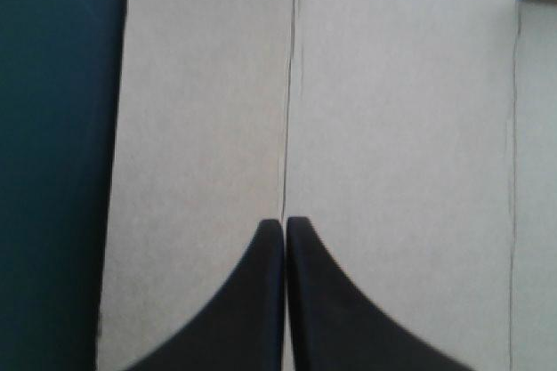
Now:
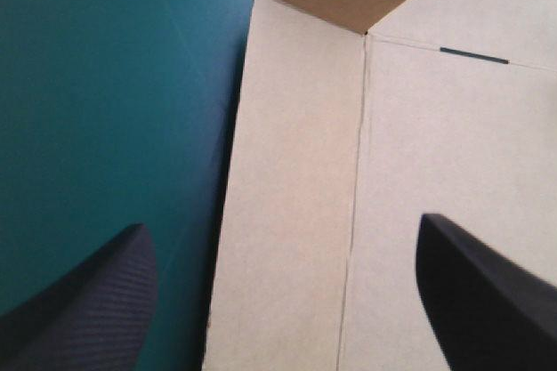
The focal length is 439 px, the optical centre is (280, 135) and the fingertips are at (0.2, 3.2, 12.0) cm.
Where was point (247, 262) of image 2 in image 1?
[150, 243]
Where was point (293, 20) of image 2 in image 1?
out of view
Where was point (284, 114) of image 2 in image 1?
[193, 38]
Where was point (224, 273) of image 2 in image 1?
[118, 261]
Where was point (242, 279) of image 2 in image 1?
[144, 266]
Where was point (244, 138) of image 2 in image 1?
[137, 69]
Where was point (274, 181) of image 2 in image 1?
[183, 132]
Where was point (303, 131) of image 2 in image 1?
[220, 63]
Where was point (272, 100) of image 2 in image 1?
[176, 18]
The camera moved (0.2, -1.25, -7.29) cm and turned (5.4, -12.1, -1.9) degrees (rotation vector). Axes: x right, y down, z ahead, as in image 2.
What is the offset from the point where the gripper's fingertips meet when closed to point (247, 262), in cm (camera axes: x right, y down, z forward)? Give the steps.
In image 1: (150, 243)
Lens distortion: small
Corrected for the turn = (150, 243) rotated by (-5.4, 12.1, 1.9) degrees = (240, 280)
Parallax in y = 280 - 262 = 18 px
Pixels from centre = 280 - 135 = 145 px
Depth = (focal length * move down - pixels from centre * move ahead) / parallax = (439 * (-1.25) - 145 * (-7.29)) / 18 = (-548.75 - (-1057.05)) / 18 = 508.3 / 18 = 28.2 cm
Right of the camera = (x - centre x) * depth / focal length = (247 - 280) * 28.2 / 439 = -2.1 cm
Down from the camera = (y - centre y) * depth / focal length = (262 - 135) * 28.2 / 439 = 8.2 cm
Offset = (right, down, depth) - fingertips = (-2.1, 8.2, 28.2) - (0.2, 3.2, 12.0) = (-2.3, 5.0, 16.2) cm
Between the fingers? no
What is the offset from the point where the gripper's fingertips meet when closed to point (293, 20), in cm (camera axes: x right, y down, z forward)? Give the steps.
In image 1: out of view, so can't triangulate
Estimated depth ≈ 30.7 cm
Right of the camera = (x - centre x) * depth / focal length = (293 - 280) * 30.7 / 439 = 0.9 cm
Down from the camera = (y - centre y) * depth / focal length = (20 - 135) * 30.7 / 439 = -8.0 cm
Offset = (right, down, depth) - fingertips = (0.9, -8.0, 30.7) - (0.2, 3.2, 12.0) = (0.7, -11.2, 18.7) cm
Between the fingers? no
